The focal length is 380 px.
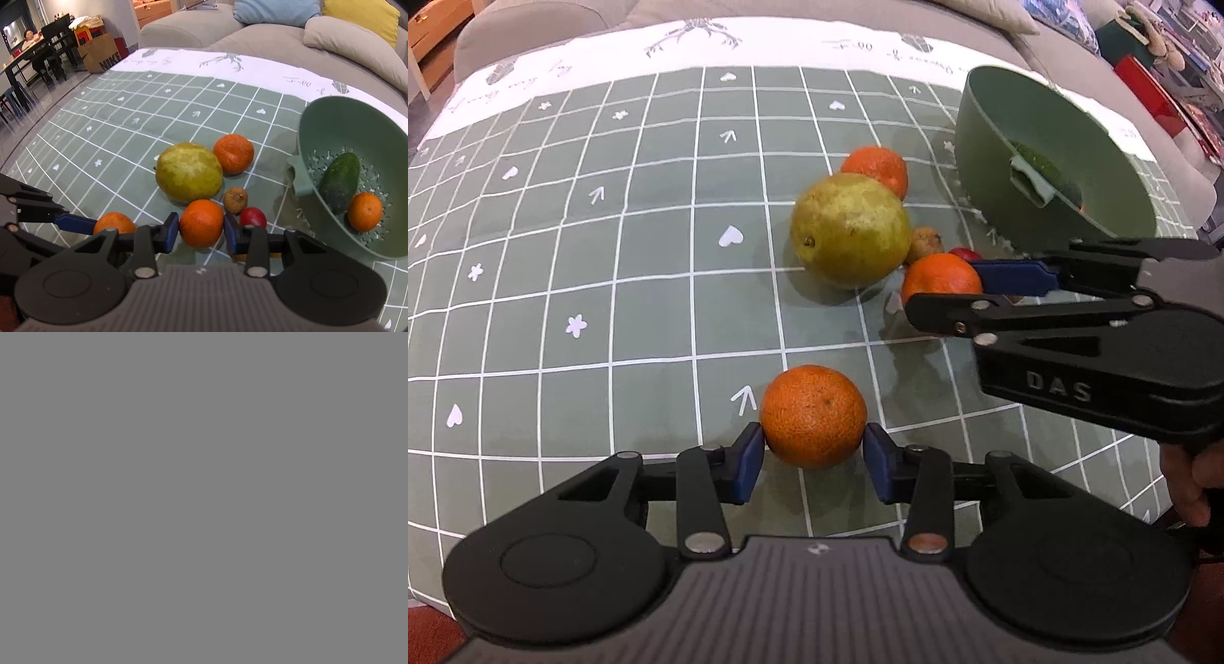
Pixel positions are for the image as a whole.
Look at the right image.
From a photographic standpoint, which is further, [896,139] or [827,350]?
[896,139]

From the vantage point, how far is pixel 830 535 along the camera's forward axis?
17.3cm

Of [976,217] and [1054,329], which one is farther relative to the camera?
[976,217]

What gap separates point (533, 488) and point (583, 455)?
0.039m

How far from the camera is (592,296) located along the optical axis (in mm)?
193

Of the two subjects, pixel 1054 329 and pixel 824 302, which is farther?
pixel 824 302

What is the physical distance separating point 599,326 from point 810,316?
121mm

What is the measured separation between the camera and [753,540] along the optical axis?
61 millimetres

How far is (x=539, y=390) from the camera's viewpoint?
0.170 metres

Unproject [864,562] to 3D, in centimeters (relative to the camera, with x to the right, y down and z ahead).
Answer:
(0.8, 3.7, 5.6)

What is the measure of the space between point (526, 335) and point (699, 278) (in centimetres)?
11.5

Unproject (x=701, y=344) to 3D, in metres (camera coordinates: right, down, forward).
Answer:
(-0.063, 0.001, 0.196)

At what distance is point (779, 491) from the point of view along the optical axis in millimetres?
177

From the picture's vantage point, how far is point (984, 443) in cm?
20.3

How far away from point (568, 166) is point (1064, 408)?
13.12 inches

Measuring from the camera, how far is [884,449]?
0.118 meters

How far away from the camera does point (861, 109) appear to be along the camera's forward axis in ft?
0.962

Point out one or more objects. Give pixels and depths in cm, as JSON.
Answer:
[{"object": "green checked cloth", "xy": [622, 286], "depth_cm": 19.9}]
